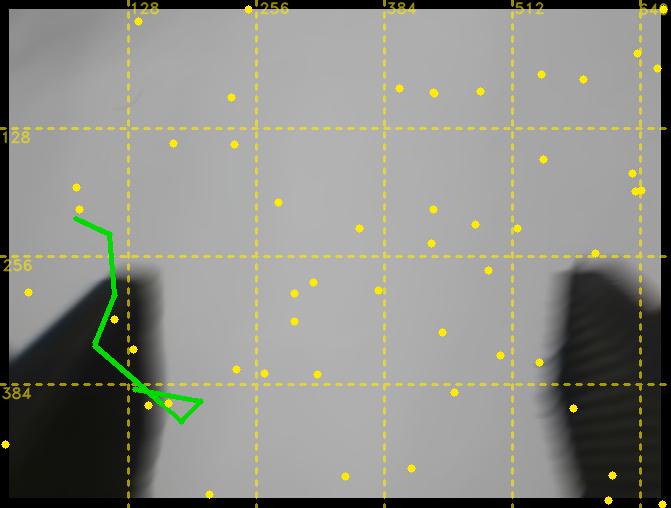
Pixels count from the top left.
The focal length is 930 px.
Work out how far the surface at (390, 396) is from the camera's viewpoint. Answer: 14.2 in or so.
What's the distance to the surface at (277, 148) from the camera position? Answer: It's roughly 16.6 in from the lens.
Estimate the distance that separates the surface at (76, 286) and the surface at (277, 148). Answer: That's roughly 4.1 in.
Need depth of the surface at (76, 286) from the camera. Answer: Somewhere near 15.4 in.
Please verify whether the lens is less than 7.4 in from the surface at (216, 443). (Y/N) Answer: N
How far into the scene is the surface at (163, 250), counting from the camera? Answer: About 15.7 in.
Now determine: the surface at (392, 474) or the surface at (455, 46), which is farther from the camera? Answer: The surface at (455, 46) sits farther back.
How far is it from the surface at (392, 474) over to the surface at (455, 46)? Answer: Roughly 8.2 in in a straight line.
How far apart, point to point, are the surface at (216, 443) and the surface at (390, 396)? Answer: Around 2.6 in.
